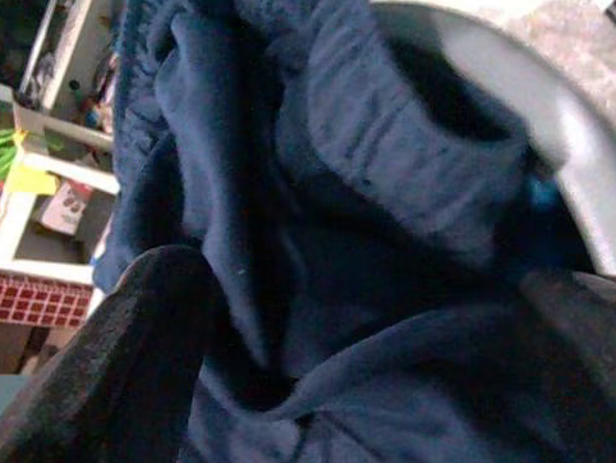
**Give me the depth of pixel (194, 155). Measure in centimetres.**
14.4

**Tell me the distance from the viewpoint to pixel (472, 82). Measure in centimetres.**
12.5

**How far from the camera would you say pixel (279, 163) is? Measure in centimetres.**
14.4

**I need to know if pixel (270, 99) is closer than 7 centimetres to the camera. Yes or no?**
no

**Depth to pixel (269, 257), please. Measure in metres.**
0.127

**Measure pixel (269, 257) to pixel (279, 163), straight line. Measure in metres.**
0.030

